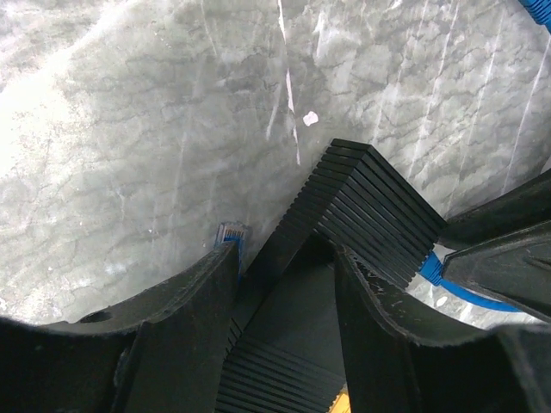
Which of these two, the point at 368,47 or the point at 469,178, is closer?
the point at 368,47

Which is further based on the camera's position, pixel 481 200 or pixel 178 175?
pixel 481 200

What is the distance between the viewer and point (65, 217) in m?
0.14

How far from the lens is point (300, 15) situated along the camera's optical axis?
158 mm

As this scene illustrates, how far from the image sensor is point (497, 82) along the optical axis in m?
0.20

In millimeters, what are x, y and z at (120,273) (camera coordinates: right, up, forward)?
(-63, -27, 155)

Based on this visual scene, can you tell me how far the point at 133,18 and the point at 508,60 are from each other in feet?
0.64

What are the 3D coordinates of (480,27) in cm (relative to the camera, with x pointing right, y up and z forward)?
(11.0, 9.6, 19.1)

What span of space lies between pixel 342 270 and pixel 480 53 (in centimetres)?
15.5

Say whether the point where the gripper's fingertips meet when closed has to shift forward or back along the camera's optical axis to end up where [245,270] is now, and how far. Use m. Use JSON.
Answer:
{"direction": "forward", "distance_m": 0.024}

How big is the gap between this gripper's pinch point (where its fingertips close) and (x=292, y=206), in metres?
0.03

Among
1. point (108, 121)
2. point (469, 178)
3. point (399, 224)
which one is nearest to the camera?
point (108, 121)

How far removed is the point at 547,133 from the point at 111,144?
250mm

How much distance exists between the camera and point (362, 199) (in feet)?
0.50

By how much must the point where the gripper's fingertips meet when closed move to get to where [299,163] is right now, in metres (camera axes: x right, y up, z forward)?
(0.007, 0.038, 0.023)

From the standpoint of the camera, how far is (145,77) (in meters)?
0.14

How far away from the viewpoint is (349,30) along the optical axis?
16.7cm

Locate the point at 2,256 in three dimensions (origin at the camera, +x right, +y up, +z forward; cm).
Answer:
(-9.9, -1.8, 14.0)

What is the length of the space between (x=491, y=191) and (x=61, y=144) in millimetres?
224

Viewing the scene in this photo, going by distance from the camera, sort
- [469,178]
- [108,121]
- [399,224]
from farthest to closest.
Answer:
[469,178], [399,224], [108,121]

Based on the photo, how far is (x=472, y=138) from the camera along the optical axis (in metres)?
0.20

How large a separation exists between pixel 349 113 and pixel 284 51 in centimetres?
4.2

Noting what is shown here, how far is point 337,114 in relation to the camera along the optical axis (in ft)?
0.57

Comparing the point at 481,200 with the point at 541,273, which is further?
the point at 481,200

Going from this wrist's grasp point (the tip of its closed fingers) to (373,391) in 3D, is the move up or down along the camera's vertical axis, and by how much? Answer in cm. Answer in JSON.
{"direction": "down", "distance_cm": 1.8}

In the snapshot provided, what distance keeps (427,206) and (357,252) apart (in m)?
0.04

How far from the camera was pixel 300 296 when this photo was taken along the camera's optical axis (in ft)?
0.49
